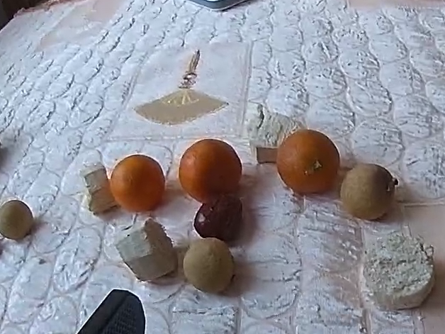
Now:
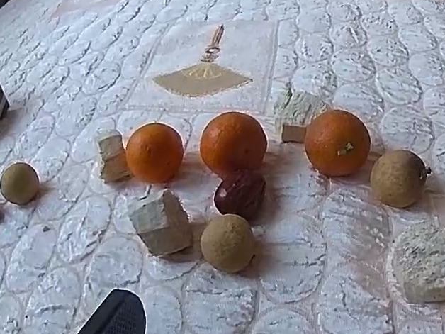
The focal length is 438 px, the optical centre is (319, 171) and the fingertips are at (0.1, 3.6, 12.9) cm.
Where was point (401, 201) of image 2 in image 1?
[370, 213]
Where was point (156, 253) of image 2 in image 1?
[144, 278]
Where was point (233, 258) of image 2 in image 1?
[214, 279]
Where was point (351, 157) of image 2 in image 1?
[320, 174]
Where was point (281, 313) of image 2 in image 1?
[262, 328]
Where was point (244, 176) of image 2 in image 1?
[221, 201]
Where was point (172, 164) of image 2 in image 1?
[154, 192]
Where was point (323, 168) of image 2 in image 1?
[296, 187]
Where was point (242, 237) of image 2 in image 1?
[220, 258]
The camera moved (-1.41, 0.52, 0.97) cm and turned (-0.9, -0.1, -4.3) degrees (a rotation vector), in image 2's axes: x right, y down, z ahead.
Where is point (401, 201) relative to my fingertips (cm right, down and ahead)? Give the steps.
In image 1: (370, 213)
Lens distortion: small
With the camera's turn undone = (370, 213) rotated by (0.9, 0.1, 4.3) degrees = (368, 210)
Disparity in x = 368 - 401 = -33 px
Pixels from centre = 368 - 319 = 49 px
Depth = (focal length * move right - pixels from centre * move ahead) / disparity = (438 * (-1.41) - 49 * 0.97) / (-33) = (-617.58 - 47.53) / (-33) = -665.11 / (-33) = 20.2 cm
Right of the camera = (x - centre x) * depth / focal length = (401 - 319) * 20.2 / 438 = 3.8 cm
Down from the camera = (y - centre y) * depth / focal length = (201 - 171) * 20.2 / 438 = 1.4 cm
From the fingertips = (right, down, depth) - fingertips = (3.8, 1.4, 20.2) - (0.1, 3.6, 12.9) = (3.7, -2.2, 7.3) cm
Between the fingers? no
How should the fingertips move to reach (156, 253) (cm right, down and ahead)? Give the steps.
In image 1: (144, 278)
Lens distortion: too large to triangulate
Depth by eye ~ 18.4 cm
Right of the camera ~ -7.3 cm
Down from the camera ~ 3.7 cm
From the fingertips = (right, down, depth) - fingertips = (-7.3, 3.7, 18.4) - (0.1, 3.6, 12.9) = (-7.4, 0.1, 5.5) cm
Between the fingers? no
